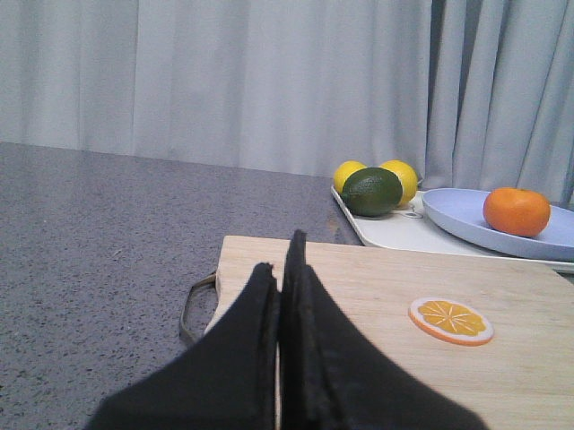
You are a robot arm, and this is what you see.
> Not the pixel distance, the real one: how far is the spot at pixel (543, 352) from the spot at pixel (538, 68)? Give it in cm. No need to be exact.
62 cm
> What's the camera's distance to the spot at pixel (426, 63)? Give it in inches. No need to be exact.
29 in
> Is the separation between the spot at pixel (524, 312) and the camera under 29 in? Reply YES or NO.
YES
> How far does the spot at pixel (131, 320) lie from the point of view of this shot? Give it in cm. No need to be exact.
30 cm
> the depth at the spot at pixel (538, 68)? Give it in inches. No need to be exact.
30 in
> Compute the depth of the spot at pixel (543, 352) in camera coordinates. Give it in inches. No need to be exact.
12 in
